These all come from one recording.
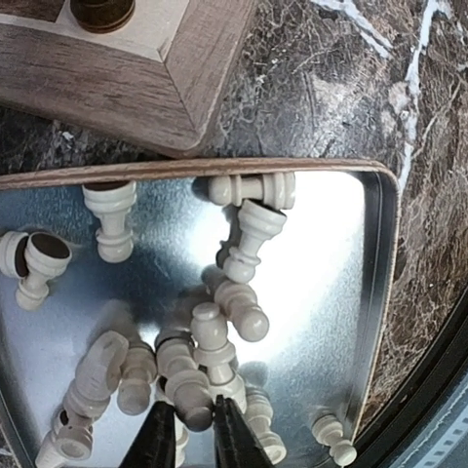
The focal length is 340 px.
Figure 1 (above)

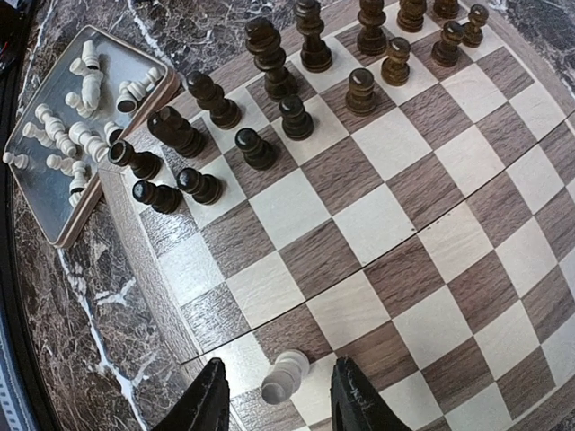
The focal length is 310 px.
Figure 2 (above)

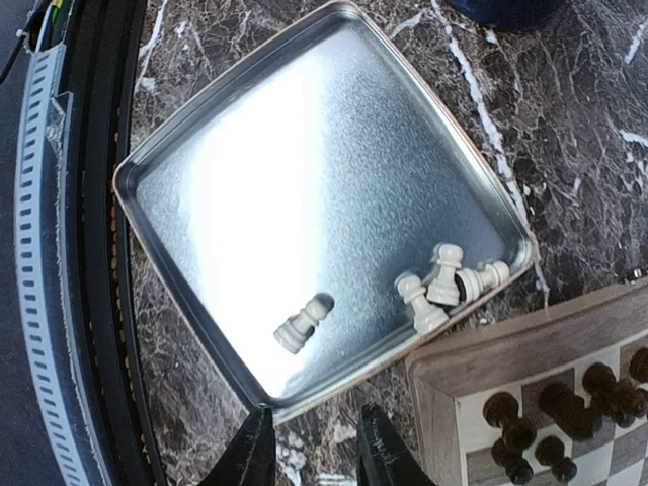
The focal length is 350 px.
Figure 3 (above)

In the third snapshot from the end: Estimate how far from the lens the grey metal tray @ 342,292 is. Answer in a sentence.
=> The grey metal tray @ 342,292 has a depth from the camera of 12.6 centimetres.
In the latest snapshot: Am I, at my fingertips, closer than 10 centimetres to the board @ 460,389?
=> yep
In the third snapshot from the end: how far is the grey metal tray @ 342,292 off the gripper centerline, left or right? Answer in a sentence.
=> To line the gripper up with the grey metal tray @ 342,292, it needs to move 6.1 centimetres to the right.
